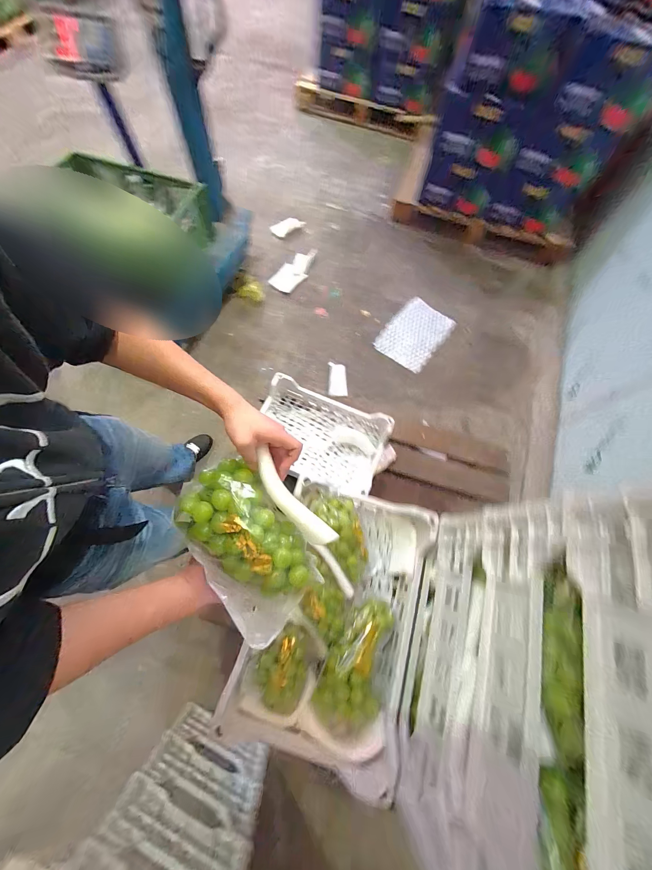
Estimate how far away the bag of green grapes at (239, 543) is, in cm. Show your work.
Endpoints: (199, 472), (299, 623)
Physical size ≈ 27.3 cm
Size in pixels = √((299 − 199)² + (623 − 472)²) = 181 px
Focal length ≈ 290 px
Distance from the camera = focal length × physical size / size in pixels = 290 × 27.3 / 181 = 43.7 cm
